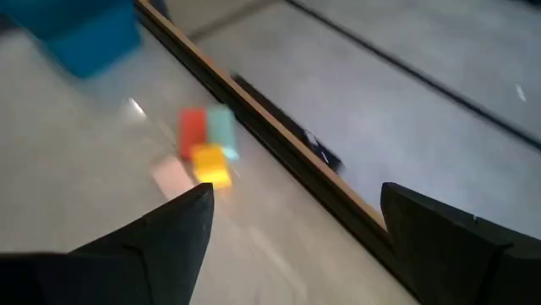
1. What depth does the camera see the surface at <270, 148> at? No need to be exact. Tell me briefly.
Looks like 0.31 metres.
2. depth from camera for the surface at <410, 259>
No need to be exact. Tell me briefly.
Maybe 0.09 metres.
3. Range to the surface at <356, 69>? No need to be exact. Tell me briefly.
The depth is 1.57 metres.
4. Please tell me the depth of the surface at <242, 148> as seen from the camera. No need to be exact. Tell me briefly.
I'd estimate 0.32 metres.
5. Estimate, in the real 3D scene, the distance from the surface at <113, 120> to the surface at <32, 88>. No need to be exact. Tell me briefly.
Approximately 0.15 metres.
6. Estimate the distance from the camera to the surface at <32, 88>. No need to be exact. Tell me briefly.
Roughly 0.38 metres.
